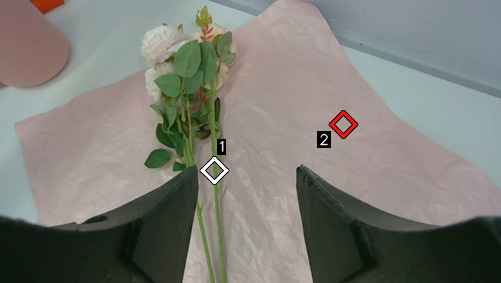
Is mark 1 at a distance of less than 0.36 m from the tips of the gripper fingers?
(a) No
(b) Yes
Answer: (b)
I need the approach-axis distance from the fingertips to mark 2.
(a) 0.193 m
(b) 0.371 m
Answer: (a)
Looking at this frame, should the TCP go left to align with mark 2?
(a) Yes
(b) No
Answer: (b)
